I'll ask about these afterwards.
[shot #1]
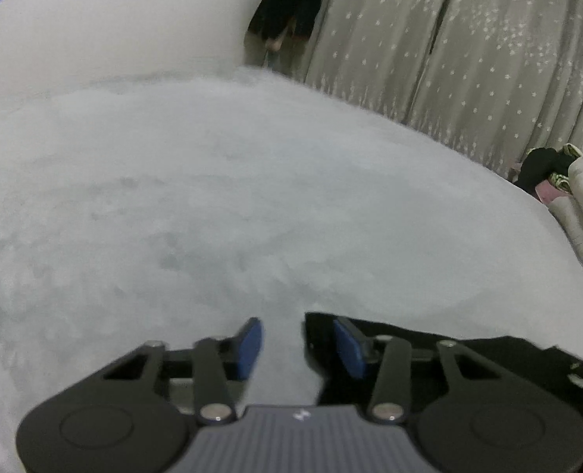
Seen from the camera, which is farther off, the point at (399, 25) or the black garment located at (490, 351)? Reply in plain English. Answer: The point at (399, 25), by depth.
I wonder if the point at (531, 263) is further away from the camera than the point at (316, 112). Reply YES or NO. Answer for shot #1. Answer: NO
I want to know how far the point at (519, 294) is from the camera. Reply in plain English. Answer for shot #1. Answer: Depth: 25.8 cm.
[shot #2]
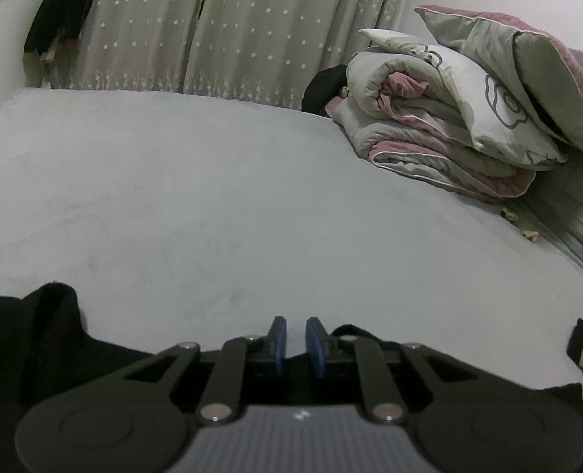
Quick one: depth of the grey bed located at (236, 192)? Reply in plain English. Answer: 28.5 cm from the camera.
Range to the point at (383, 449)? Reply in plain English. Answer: Depth: 4.2 cm.
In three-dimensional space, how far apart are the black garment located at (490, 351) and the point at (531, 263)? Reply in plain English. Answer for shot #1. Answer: Around 29.5 cm, point to point.
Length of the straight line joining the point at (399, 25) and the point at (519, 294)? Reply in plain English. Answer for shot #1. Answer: Straight line: 217.8 cm.
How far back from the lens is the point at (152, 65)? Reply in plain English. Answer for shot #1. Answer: Approximately 138.4 cm.
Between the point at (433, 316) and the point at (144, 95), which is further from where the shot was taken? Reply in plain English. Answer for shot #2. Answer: The point at (144, 95) is more distant.
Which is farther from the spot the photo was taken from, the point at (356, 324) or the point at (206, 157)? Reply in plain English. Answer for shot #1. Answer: The farther one is the point at (206, 157).
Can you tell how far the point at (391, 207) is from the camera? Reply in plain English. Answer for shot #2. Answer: It's roughly 36.6 cm from the lens.
